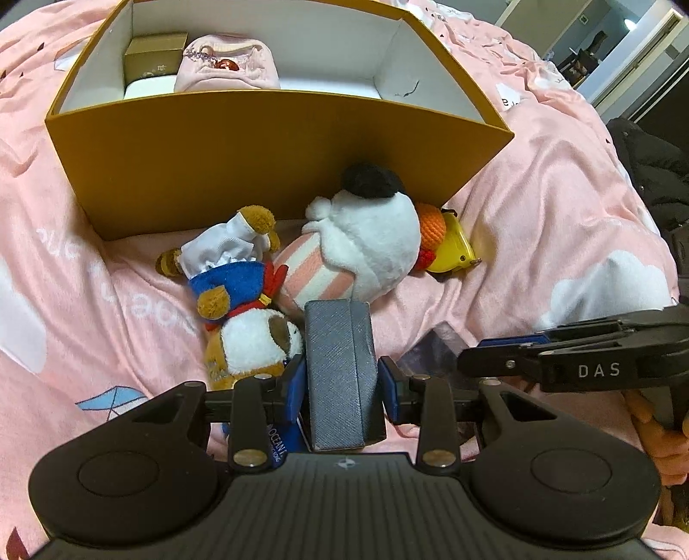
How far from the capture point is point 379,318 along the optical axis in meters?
0.235

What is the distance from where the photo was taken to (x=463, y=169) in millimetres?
231

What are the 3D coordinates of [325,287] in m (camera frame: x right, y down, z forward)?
(-0.011, 0.000, 0.183)

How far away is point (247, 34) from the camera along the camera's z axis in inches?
9.62

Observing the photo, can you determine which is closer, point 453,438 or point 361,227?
point 453,438

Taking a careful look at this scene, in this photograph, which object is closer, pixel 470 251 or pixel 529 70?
pixel 470 251

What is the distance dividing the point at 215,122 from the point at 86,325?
12.6cm

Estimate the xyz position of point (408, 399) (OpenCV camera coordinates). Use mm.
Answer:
(21, 38, 103)

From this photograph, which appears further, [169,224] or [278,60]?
[278,60]

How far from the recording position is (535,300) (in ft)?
0.725

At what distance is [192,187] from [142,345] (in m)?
0.098

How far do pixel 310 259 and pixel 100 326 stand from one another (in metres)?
0.131

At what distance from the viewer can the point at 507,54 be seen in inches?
27.78

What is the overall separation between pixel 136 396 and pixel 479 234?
0.295m

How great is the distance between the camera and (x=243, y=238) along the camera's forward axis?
167 mm

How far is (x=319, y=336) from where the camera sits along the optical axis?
0.146 metres

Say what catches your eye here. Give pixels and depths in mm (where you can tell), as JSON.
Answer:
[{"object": "white plush", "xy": [366, 246], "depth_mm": 183}, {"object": "rumpled pink bedspread", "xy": [560, 207], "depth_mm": 237}, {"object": "dark garment", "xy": [650, 172]}, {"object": "pink pouch", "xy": [228, 69], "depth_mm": 211}, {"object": "open mustard box", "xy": [267, 160], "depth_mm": 169}, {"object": "gold box", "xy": [155, 56], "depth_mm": 193}]

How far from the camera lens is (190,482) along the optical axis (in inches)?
1.88
